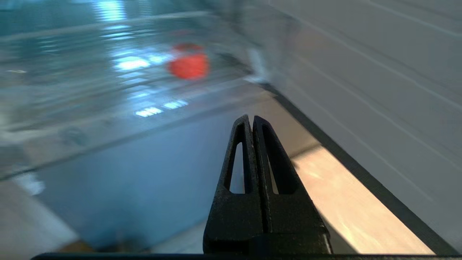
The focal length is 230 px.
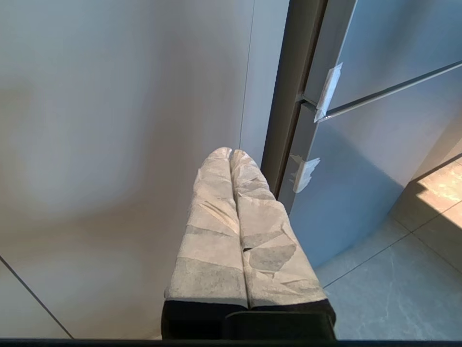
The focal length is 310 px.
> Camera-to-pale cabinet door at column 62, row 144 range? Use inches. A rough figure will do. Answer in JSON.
{"result_in": 16}
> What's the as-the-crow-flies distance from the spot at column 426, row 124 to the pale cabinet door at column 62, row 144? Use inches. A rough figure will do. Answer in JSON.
{"result_in": 36}
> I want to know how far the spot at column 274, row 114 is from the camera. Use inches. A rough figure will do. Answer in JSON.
{"result_in": 26}
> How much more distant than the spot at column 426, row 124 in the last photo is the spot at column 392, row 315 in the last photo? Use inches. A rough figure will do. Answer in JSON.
{"result_in": 10}
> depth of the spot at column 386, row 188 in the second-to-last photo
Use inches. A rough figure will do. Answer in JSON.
{"result_in": 14}
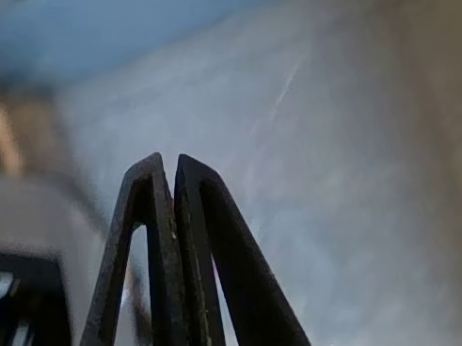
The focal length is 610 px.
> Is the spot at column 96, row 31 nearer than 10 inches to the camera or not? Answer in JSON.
{"result": false}
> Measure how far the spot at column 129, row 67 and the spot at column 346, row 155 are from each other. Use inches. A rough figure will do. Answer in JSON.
{"result_in": 16}
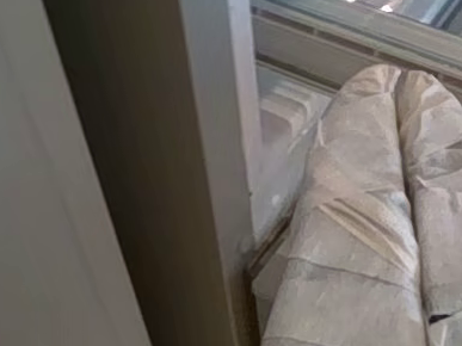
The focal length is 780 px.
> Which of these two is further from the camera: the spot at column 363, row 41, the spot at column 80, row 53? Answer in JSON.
{"result": "spot at column 363, row 41"}
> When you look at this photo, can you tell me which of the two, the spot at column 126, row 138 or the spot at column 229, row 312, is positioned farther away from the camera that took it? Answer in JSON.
{"result": "spot at column 229, row 312"}
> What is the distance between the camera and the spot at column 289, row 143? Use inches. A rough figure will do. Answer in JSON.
{"result_in": 16}
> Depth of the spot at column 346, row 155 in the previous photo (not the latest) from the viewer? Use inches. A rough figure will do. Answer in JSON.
{"result_in": 43}
